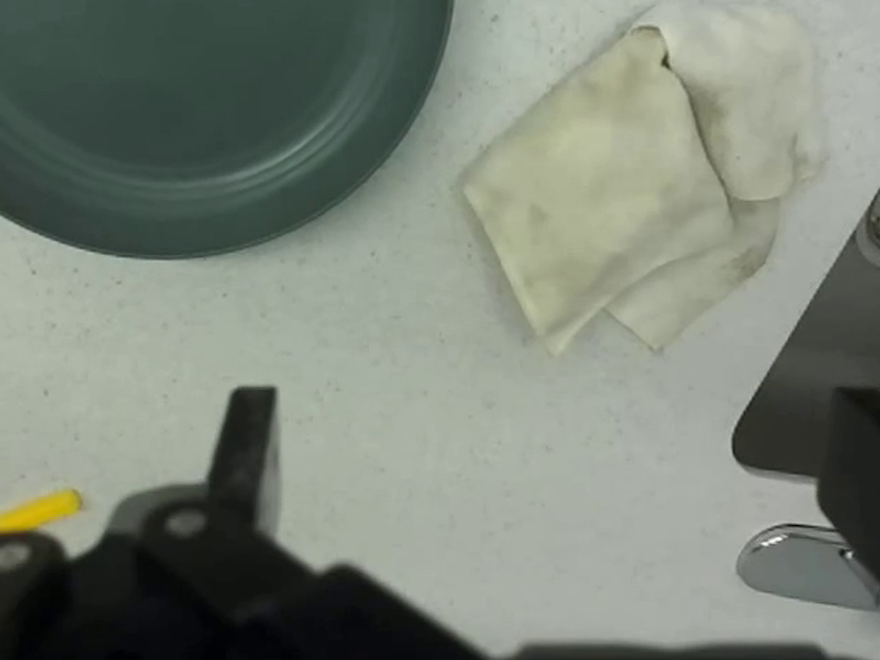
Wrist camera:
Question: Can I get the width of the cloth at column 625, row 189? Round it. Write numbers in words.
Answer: Nineteen centimetres

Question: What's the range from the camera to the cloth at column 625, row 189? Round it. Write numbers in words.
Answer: Fifty centimetres

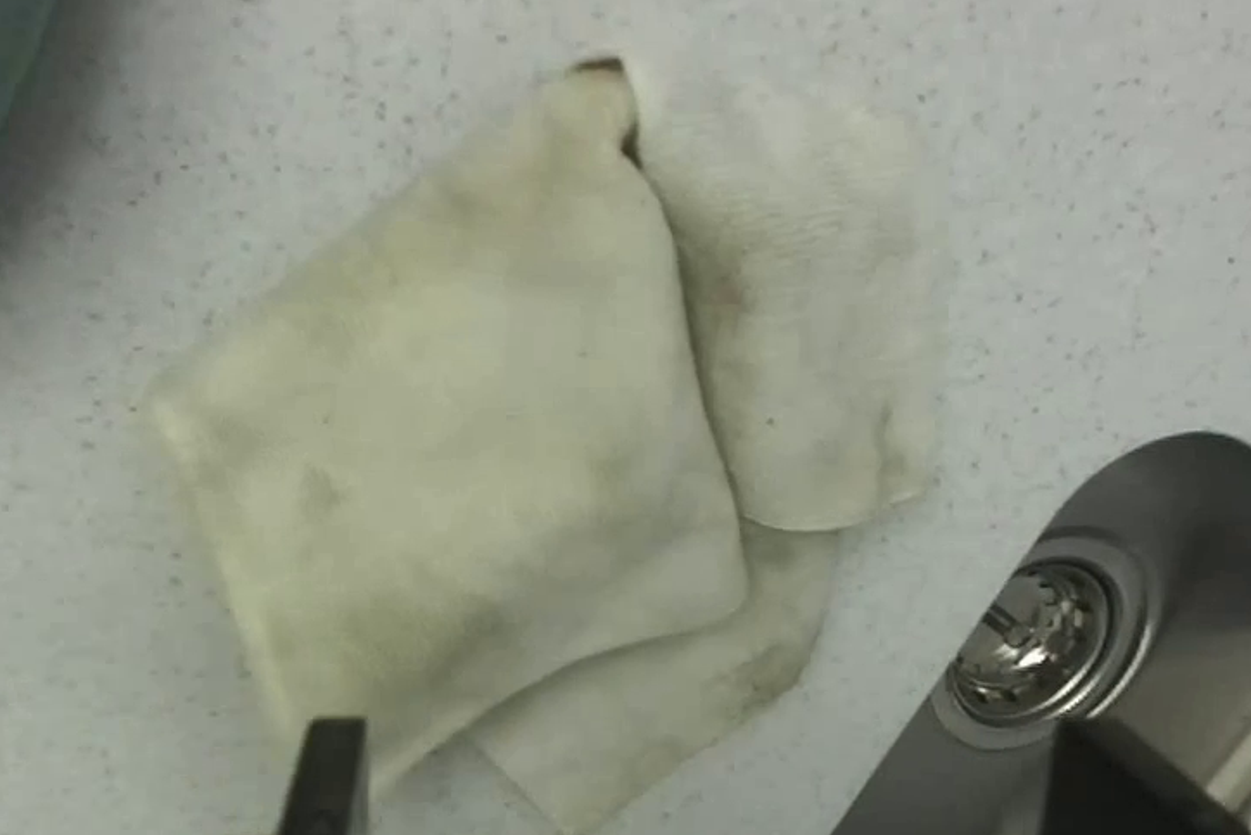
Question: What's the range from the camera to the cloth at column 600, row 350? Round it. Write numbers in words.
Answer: Twenty-seven centimetres

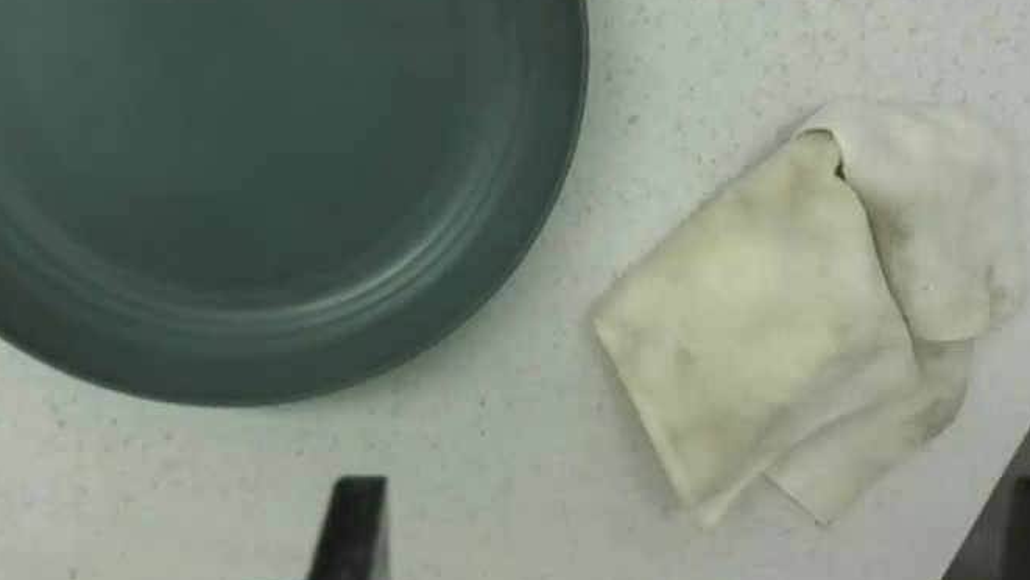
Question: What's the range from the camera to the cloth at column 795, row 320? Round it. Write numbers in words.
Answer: Forty-six centimetres

